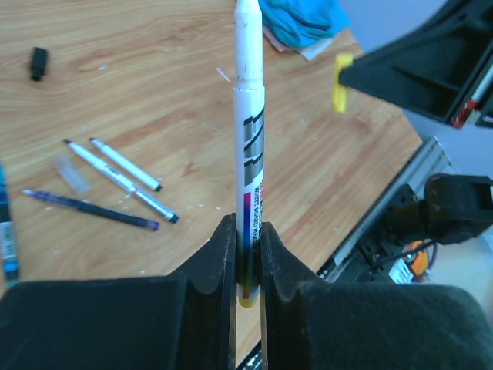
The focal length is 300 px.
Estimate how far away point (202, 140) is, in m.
0.374
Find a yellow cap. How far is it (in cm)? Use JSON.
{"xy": [343, 59], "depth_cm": 21.5}
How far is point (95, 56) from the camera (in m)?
0.336
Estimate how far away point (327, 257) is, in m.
0.420
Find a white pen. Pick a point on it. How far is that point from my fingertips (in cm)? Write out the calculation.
Where the fingertips would meet: pixel (249, 225), depth: about 14.9 cm
White pen: pixel (96, 162), depth: about 29.6 cm
Ahead = object depth - fingertip depth = 29.6 - 14.9 = 14.7 cm
Right of the fingertips: about -15.2 cm
Down from the fingertips: about -4.4 cm
Straight-line distance = sqrt(ahead^2 + right^2 + down^2) = sqrt(14.7^2 + (-15.2)^2 + (-4.4)^2) = 21.6 cm
